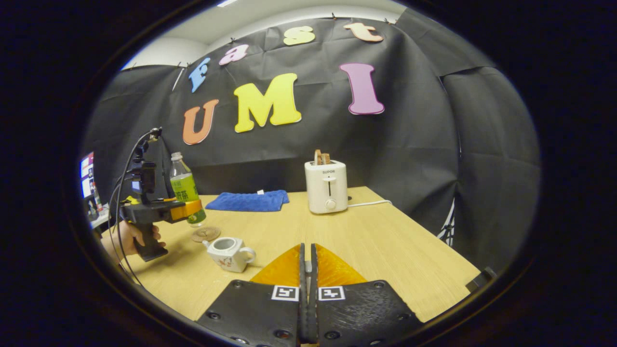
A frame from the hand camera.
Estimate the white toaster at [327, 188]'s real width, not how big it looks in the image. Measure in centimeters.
~12.0 centimeters
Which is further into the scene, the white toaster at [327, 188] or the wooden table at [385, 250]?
the white toaster
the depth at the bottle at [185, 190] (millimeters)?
~249 millimeters
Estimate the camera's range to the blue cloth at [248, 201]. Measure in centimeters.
~59.0 centimeters
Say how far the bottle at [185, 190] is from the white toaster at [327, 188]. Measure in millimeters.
~372 millimeters
